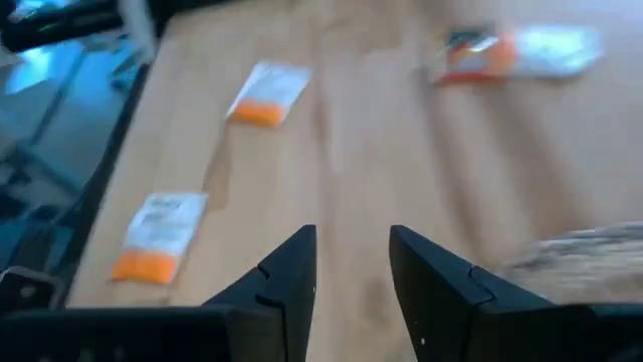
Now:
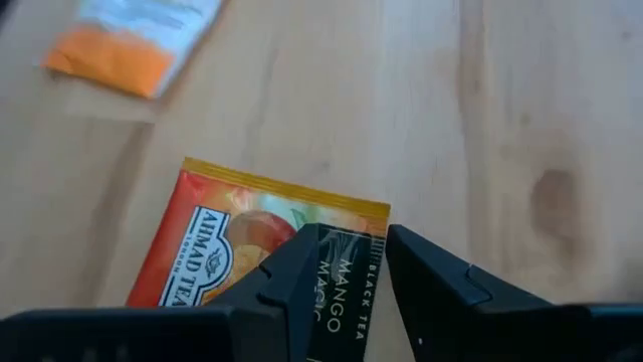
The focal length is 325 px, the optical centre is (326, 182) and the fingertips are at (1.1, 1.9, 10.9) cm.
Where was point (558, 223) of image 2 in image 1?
[379, 311]
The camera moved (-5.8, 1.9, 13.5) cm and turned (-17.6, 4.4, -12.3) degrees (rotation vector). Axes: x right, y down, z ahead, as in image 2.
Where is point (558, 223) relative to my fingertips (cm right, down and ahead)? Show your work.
Same point in image 1: (379, 311)
Lens distortion: small
With the camera's turn undone = (379, 311) rotated by (17.6, -4.4, 12.3) degrees = (335, 210)
Parallax in x = 335 - 558 = -223 px
Pixels from centre = 335 - 326 = 9 px
Depth = (focal length · move right - pixels from centre · move ahead) / parallax = (325 · (-5.8) - 9 · 13.5) / (-223) = (-1885 - 121.5) / (-223) = -2006.5 / (-223) = 9.0 cm
Right of the camera = (x - centre x) · depth / focal length = (558 - 326) · 9.0 / 325 = 6.4 cm
Down from the camera = (y - centre y) · depth / focal length = (223 - 182) · 9.0 / 325 = 1.1 cm
Offset = (right, down, depth) - fingertips = (6.4, 1.1, 9.0) - (1.1, 1.9, 10.9) = (5.3, -0.8, -1.9) cm
Would closing now pinch that exact spot? no
